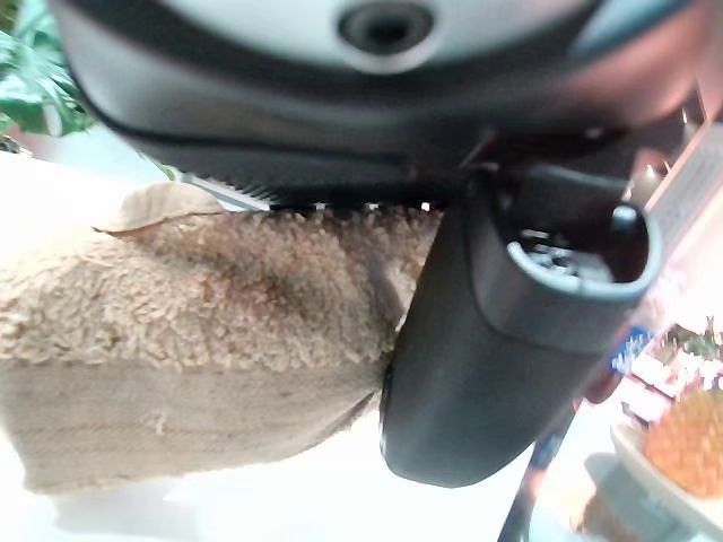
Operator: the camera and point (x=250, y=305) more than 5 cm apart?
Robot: yes
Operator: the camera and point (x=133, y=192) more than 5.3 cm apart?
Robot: yes
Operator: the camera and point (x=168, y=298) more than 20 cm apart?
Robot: no
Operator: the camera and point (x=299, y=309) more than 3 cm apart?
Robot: yes
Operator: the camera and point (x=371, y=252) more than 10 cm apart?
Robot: no
